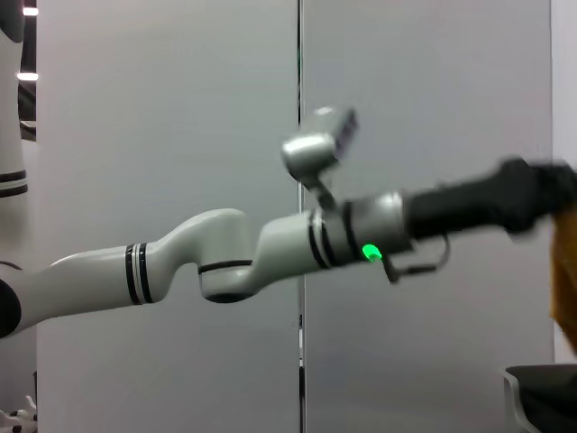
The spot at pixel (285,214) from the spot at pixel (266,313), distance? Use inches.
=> approx 6.0 in
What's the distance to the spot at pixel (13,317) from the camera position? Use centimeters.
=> Depth: 50.7 cm.
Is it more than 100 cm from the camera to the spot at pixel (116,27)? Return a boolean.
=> False
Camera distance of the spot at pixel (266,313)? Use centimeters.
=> That's 82.5 cm.
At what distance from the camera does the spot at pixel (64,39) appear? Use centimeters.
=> Depth: 81.1 cm.
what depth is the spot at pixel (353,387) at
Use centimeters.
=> Approximately 81.9 cm.
